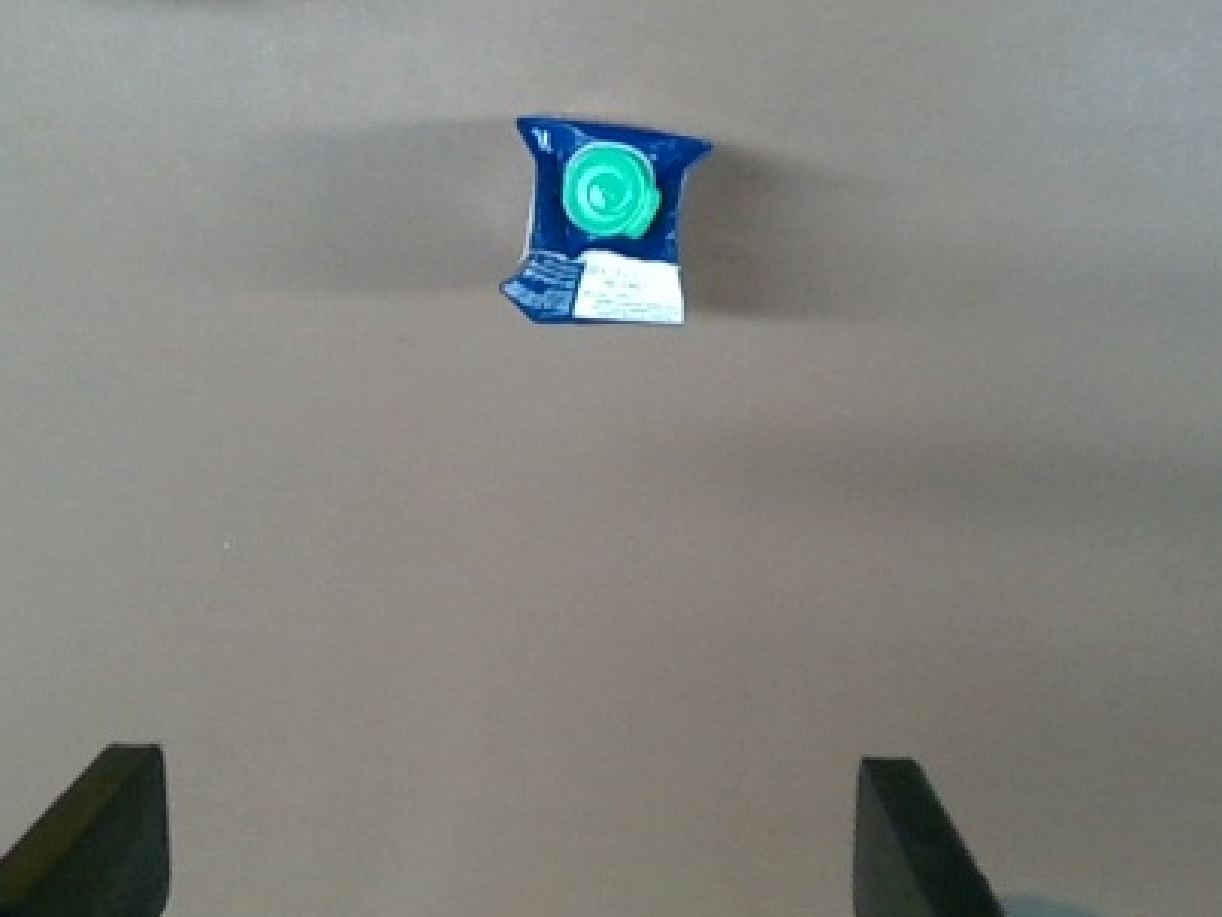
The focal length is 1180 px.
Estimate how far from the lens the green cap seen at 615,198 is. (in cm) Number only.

40.8

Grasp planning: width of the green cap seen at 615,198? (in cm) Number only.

3.4

